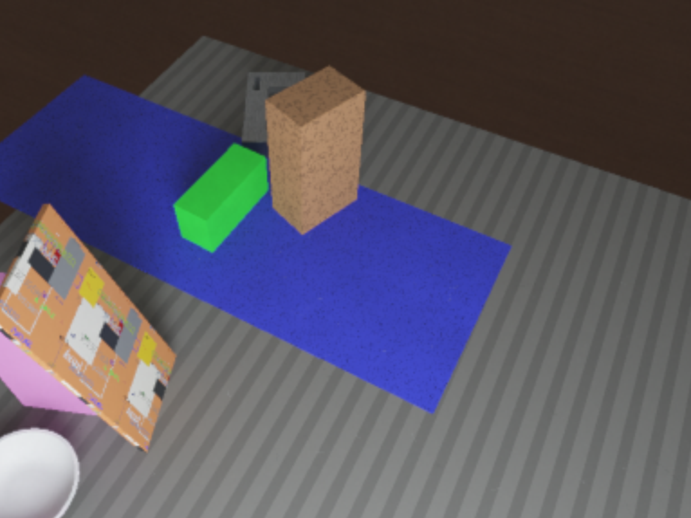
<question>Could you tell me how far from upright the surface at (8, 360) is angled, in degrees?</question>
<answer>approximately 0 deg</answer>
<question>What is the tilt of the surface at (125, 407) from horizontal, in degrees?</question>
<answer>approximately 75 deg</answer>
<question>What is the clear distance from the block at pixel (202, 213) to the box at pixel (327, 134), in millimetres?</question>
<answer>approximately 20 mm</answer>
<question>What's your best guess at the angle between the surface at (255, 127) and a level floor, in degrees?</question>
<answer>approximately 1 deg</answer>
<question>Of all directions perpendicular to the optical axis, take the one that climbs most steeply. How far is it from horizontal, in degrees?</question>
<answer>approximately 37 deg</answer>
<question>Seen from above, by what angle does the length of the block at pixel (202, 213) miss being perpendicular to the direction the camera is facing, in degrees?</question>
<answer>approximately 60 deg</answer>
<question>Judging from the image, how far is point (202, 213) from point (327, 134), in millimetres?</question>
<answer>approximately 152 mm</answer>
